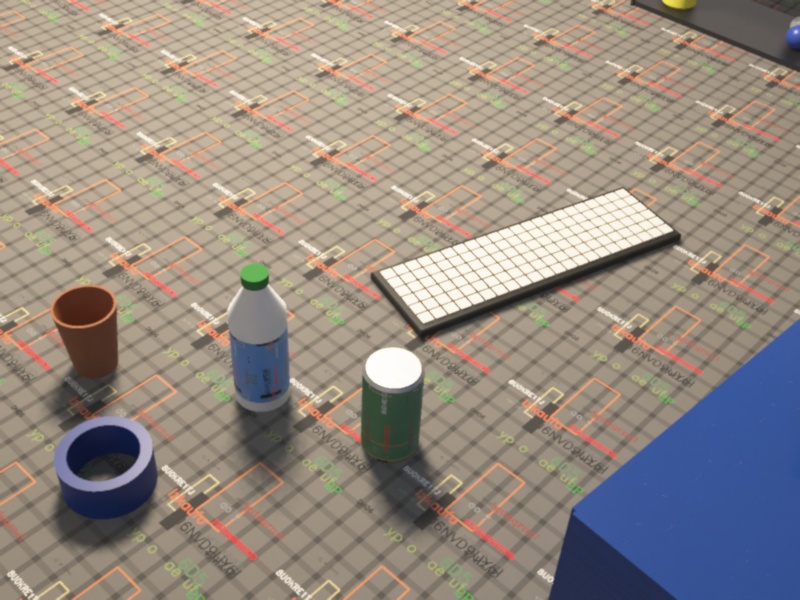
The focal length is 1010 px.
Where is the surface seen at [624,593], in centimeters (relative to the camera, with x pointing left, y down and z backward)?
(-14.7, 19.2, -66.2)

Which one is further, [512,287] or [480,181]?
[480,181]

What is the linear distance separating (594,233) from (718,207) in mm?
225

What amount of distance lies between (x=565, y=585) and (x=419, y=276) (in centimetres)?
67.5

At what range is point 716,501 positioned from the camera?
0.68 meters

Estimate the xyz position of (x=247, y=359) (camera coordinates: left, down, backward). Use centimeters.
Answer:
(16.9, 6.6, -111.9)

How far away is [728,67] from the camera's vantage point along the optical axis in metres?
1.83

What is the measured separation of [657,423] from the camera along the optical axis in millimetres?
1188

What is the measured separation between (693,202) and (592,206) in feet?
0.55

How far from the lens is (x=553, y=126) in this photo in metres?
1.66

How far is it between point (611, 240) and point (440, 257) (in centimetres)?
24.8

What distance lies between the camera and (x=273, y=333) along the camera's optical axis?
1.10 metres

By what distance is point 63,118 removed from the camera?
161.5 cm

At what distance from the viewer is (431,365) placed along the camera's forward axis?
4.075 ft

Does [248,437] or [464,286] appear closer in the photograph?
[248,437]

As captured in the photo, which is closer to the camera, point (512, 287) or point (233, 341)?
point (233, 341)

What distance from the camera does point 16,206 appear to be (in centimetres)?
144.1
